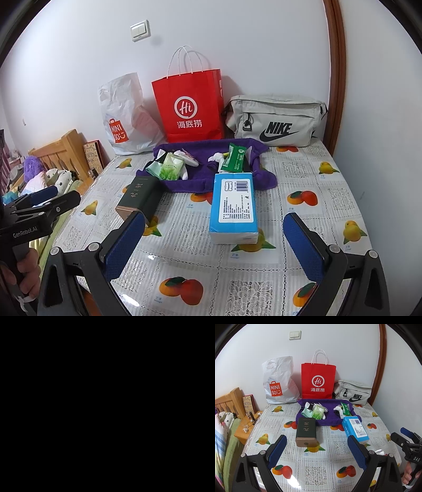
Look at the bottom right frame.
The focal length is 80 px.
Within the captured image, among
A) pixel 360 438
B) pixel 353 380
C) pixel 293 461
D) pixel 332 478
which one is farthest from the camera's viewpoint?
pixel 353 380

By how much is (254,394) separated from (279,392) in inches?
17.74

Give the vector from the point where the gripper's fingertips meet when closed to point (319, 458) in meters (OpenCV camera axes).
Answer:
(0.008, 0.141, 0.150)

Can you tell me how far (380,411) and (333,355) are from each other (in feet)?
2.267

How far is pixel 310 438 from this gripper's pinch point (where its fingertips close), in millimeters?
163

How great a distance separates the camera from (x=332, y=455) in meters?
0.292

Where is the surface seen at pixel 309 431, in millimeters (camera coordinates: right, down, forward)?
(-30, 70, 306)

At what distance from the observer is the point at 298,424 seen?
1.084ft

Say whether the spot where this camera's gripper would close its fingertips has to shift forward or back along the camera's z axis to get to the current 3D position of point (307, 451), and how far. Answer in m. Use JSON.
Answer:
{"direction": "forward", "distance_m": 0.167}

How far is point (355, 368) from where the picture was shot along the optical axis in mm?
562

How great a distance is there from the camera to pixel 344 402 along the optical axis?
1.865 feet

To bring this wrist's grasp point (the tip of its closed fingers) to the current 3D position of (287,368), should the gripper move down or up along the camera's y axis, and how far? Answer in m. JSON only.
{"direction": "up", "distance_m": 0.300}

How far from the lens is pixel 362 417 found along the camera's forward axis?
0.499 m

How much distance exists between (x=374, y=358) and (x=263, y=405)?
1237mm

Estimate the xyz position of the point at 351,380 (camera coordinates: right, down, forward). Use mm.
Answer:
(311, -309, 632)

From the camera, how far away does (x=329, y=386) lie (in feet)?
1.748

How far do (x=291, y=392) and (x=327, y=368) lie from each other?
28.7 centimetres

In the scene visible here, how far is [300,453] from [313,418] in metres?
0.169

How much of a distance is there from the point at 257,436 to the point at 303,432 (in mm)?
259

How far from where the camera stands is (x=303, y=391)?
55.9 centimetres

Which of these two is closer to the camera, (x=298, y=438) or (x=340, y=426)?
(x=298, y=438)

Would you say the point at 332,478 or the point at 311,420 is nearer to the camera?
the point at 332,478

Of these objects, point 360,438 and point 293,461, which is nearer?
point 293,461

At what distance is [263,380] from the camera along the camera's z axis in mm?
410

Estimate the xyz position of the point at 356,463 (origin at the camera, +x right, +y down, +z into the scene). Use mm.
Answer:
(165, 210, 259)

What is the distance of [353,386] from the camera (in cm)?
54.5

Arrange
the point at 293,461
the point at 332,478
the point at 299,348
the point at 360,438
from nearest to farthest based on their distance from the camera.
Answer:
the point at 332,478
the point at 293,461
the point at 360,438
the point at 299,348
